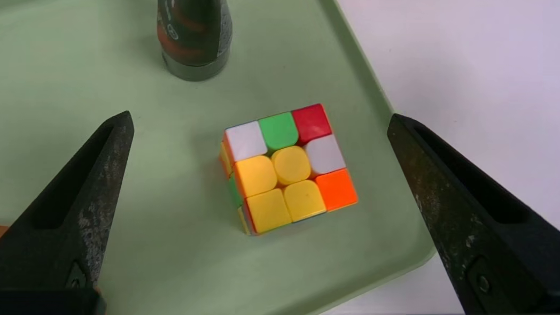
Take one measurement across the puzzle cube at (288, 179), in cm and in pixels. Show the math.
Actual size ≈ 5.4 cm
Edge pixels: (269, 117), (301, 219)
Size in the image = √((301 - 269)² + (219 - 117)²) = 107 px
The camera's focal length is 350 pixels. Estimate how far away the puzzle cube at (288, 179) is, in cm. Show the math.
Distance = focal length × actual size / size in the image = 350 × 5.4 / 107 = 17.7 cm
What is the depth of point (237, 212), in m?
0.221
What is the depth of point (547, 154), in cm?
25.2
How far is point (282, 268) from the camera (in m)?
0.214
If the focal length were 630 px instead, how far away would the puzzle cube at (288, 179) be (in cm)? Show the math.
Distance = focal length × actual size / size in the image = 630 × 5.4 / 107 = 31.8 cm
